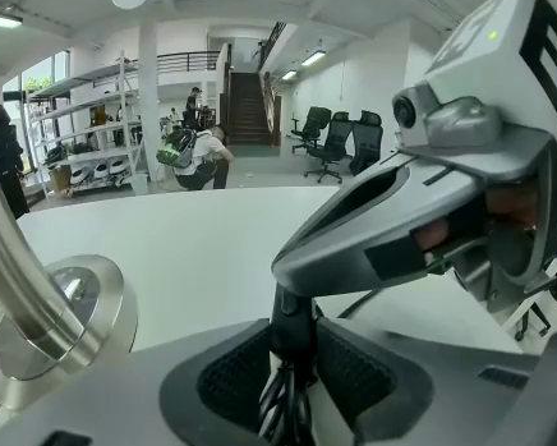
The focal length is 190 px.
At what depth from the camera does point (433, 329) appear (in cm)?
12.3

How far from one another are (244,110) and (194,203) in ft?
17.94

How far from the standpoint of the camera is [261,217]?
285 mm

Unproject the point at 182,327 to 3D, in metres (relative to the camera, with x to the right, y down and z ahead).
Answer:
(-0.074, 0.079, 0.128)

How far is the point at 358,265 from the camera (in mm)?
74

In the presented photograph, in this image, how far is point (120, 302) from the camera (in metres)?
0.11

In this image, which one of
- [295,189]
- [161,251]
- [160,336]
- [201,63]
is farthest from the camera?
[201,63]

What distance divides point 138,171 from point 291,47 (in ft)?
13.07

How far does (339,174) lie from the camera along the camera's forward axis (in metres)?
3.18

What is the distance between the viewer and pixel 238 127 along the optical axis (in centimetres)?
482.2

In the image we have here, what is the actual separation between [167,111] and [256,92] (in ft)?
8.42

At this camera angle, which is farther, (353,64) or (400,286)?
(353,64)

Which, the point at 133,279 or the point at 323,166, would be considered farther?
the point at 323,166

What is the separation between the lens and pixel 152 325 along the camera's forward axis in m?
0.12

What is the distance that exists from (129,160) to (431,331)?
321.9cm

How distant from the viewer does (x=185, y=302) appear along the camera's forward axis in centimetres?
15.0

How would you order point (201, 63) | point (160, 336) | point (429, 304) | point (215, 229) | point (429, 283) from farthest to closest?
point (201, 63)
point (215, 229)
point (429, 283)
point (429, 304)
point (160, 336)

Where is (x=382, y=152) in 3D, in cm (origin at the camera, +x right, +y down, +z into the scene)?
(167.2, -115.0, 277.1)

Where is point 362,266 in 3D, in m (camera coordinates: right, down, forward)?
(0.034, 0.018, 0.074)

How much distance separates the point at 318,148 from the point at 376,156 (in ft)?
3.79

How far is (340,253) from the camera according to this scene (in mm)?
76

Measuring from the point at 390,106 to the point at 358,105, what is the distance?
849 mm
